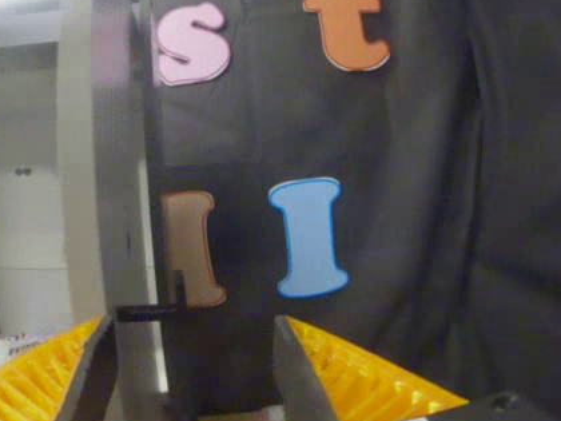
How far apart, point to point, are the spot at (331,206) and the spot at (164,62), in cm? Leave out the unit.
53.9
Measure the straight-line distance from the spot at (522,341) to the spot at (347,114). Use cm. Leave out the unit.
67.1
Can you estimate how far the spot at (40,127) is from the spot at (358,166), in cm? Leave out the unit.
66.2
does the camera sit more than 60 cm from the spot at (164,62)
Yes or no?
yes
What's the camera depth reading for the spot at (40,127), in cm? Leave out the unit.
74.8
